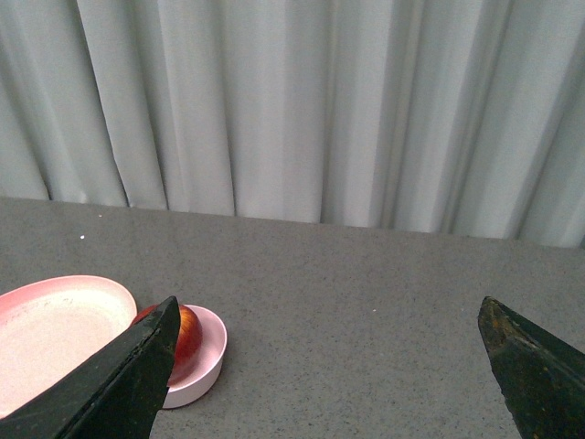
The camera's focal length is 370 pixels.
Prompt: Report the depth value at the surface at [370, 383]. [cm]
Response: The range from the camera to the surface at [370, 383] is 40.7 centimetres.

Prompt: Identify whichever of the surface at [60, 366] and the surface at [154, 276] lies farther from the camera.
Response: Measured from the camera, the farther of the surface at [60, 366] and the surface at [154, 276] is the surface at [154, 276].

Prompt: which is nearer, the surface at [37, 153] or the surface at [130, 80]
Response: Looking at the surface at [37, 153] and the surface at [130, 80], the camera sits closer to the surface at [130, 80].

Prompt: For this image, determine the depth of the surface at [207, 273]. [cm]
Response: Seen from the camera, the surface at [207, 273] lies at a depth of 57.8 centimetres.

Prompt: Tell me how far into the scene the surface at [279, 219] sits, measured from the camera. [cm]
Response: The camera is separated from the surface at [279, 219] by 72.3 centimetres.

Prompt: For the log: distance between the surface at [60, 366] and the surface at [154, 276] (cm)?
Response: The surface at [60, 366] and the surface at [154, 276] are 17.9 centimetres apart.

